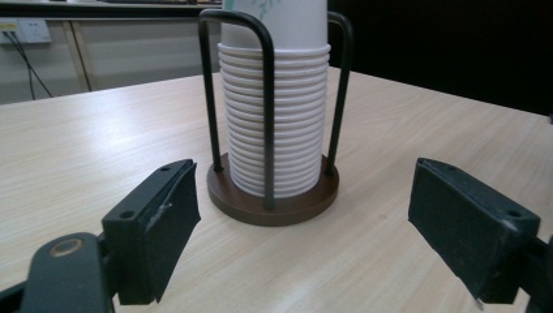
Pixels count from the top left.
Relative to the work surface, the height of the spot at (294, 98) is 3 inches.
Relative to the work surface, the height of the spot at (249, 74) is 4 inches.
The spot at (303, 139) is 2 inches above the work surface.
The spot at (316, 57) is 4 inches above the work surface.
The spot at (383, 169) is 0 inches above the work surface.
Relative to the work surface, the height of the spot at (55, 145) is 0 inches.
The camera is 5 inches above the work surface.
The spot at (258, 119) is 3 inches above the work surface.
